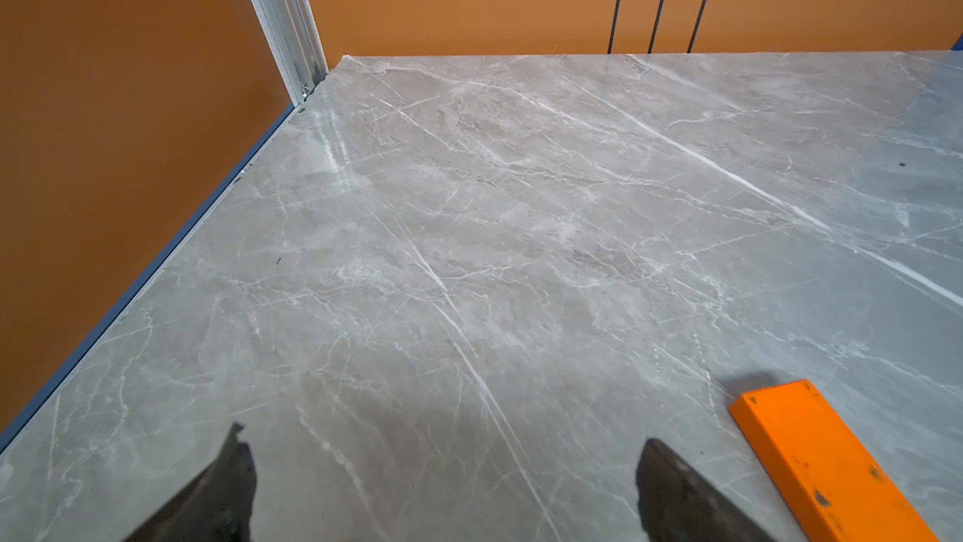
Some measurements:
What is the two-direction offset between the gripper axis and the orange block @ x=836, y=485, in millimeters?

130 millimeters right, then 40 millimeters down.

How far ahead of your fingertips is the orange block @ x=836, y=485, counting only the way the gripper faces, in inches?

0.8 inches.

